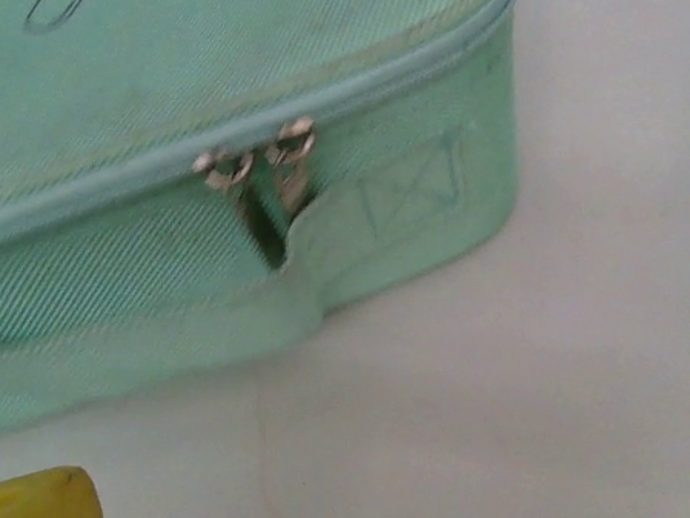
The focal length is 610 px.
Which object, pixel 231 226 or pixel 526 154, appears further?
pixel 526 154

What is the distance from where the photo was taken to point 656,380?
0.538 ft

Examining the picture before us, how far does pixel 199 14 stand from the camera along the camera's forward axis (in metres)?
0.171

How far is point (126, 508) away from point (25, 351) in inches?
2.21

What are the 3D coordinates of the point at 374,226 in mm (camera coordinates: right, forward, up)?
(9, 172, 9)

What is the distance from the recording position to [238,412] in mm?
194

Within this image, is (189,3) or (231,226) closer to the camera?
(231,226)

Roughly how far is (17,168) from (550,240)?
6.15 inches

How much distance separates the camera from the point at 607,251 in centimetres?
19.1

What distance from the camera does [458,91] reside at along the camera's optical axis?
15.3 centimetres

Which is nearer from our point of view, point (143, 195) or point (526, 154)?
point (143, 195)

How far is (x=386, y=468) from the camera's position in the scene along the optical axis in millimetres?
171

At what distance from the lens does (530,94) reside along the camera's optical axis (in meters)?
0.241

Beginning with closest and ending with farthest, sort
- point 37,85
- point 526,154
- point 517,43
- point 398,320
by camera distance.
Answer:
1. point 37,85
2. point 398,320
3. point 526,154
4. point 517,43

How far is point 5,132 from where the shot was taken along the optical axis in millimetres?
161

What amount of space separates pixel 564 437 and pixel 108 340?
0.131 meters

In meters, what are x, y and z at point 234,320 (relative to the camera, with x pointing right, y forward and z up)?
(-0.032, 0.177, -0.018)

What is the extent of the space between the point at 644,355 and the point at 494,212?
0.207 ft

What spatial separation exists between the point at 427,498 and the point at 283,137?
0.103 m

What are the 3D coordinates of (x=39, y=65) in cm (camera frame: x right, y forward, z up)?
(-8.7, 17.8, 5.5)

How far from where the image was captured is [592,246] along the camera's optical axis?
0.635 ft

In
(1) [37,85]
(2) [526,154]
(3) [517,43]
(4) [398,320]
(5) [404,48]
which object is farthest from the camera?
(3) [517,43]

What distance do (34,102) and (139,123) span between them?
42 mm
